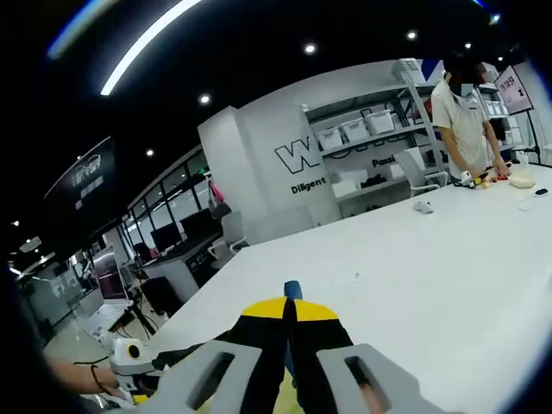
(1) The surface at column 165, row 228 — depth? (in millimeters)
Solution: approx. 2491 millimeters
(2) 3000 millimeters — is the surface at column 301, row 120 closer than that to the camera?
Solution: yes
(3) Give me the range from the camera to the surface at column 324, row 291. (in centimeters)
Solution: approx. 47 centimeters
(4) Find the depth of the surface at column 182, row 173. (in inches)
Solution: approx. 140 inches
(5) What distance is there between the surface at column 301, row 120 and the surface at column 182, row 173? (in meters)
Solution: approx. 2.84 meters
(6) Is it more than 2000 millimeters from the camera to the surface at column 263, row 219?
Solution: no
